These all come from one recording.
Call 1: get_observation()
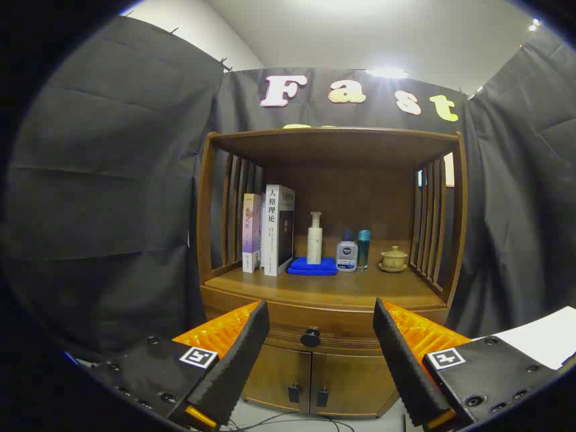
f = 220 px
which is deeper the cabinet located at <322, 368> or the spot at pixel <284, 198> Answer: the spot at pixel <284, 198>
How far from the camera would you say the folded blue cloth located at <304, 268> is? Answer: 58 centimetres
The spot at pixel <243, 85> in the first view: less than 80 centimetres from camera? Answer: no
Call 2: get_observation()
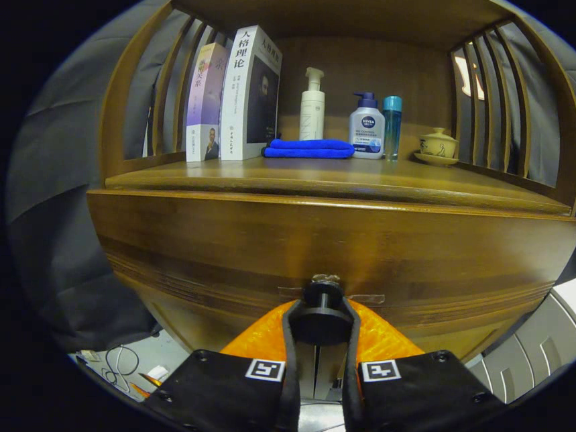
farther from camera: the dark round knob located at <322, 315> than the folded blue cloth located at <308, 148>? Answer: no
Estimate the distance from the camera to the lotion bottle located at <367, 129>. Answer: 31 centimetres
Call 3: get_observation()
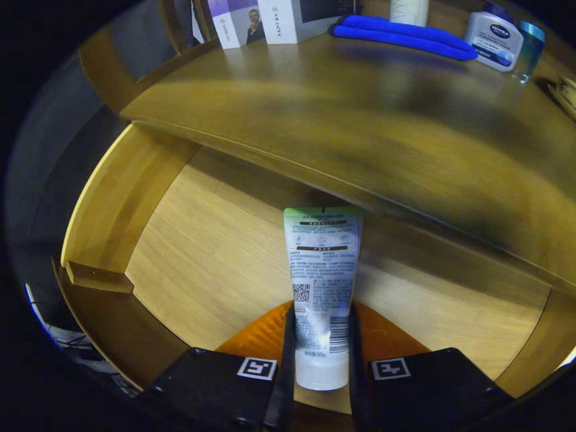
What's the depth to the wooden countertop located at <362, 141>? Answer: 8 centimetres
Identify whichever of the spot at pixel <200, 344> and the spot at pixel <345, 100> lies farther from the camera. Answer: the spot at pixel <200, 344>
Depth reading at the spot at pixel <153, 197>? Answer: 23 centimetres
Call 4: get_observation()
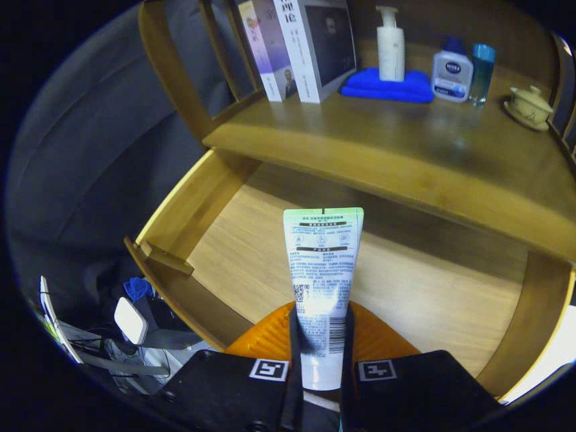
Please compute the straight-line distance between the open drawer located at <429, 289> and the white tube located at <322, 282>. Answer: 16 centimetres
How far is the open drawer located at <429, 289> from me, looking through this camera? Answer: 19 centimetres
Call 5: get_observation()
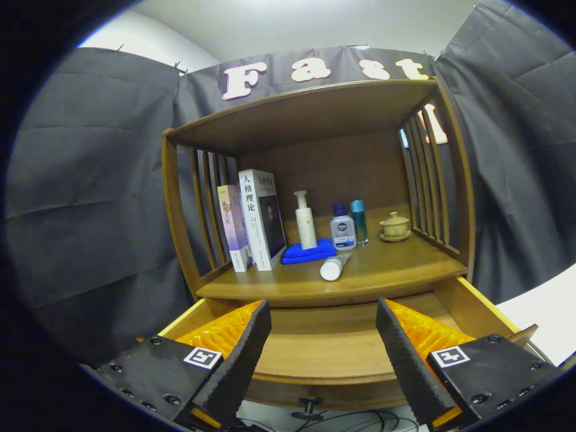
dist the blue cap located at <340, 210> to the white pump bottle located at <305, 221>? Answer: 9 centimetres
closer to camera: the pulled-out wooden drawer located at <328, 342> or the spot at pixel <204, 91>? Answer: the pulled-out wooden drawer located at <328, 342>
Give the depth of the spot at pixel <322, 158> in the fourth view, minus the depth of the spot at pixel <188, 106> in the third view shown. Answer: 4 centimetres
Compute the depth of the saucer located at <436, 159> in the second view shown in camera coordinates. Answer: 30 centimetres
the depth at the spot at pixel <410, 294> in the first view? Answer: 39 centimetres
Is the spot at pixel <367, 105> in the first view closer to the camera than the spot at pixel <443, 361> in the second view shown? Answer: no
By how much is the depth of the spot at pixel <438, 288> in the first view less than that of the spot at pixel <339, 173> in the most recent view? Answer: 24 centimetres
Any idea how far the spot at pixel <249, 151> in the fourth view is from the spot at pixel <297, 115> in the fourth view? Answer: 8 centimetres
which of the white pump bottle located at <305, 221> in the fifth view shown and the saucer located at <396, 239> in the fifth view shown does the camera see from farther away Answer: the white pump bottle
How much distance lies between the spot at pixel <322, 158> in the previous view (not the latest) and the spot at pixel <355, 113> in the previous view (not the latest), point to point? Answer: 9 centimetres
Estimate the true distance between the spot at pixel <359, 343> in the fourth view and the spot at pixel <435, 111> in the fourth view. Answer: 25 centimetres
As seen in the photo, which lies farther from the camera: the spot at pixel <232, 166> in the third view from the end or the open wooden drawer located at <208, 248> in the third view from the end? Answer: the spot at pixel <232, 166> in the third view from the end
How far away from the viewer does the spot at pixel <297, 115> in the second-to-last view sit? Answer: 23 centimetres
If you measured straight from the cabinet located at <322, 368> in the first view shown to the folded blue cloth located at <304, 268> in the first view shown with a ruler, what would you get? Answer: 31 centimetres
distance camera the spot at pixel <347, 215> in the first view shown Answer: 71 centimetres
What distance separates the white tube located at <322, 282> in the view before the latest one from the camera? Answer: 11 centimetres
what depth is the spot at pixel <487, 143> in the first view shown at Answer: 87 centimetres
